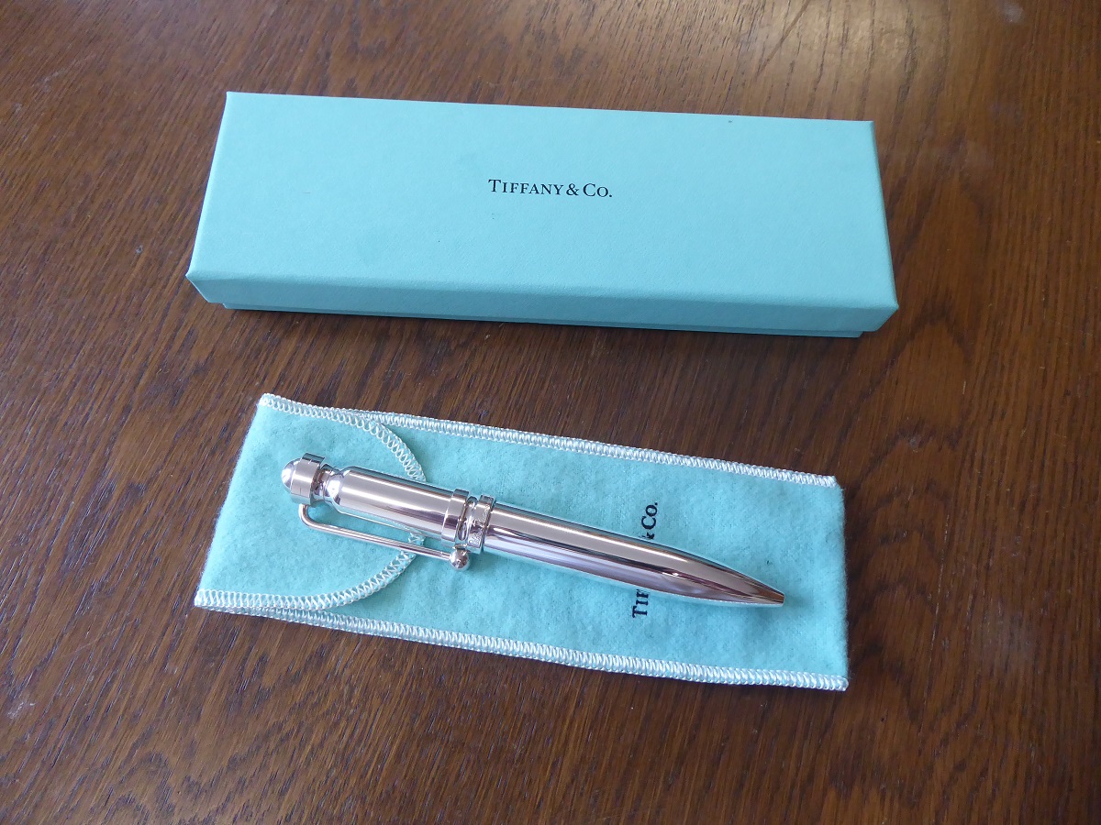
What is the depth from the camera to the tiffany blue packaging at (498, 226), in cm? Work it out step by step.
Edge pixels: (203, 200), (887, 231)
True span across the view ≈ 19.5 cm
Span in the image = √((887 − 203)² + (231 − 200)²) = 685 px
Focal length ≈ 800 px
Distance = focal length × true span / span in the image = 800 × 19.5 / 685 = 22.8 cm
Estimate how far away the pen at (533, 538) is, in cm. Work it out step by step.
Edge pixels: (282, 477), (784, 602)
True span across the view ≈ 12.6 cm
Span in the image = √((784 − 282)² + (602 − 477)²) = 517 px
Distance = focal length × true span / span in the image = 800 × 12.6 / 517 = 19.5 cm
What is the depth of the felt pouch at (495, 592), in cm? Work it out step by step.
Edge pixels: (221, 505), (846, 596)
True span across the view ≈ 16.1 cm
Span in the image = √((846 − 221)² + (596 − 505)²) = 632 px
Distance = focal length × true span / span in the image = 800 × 16.1 / 632 = 20.4 cm
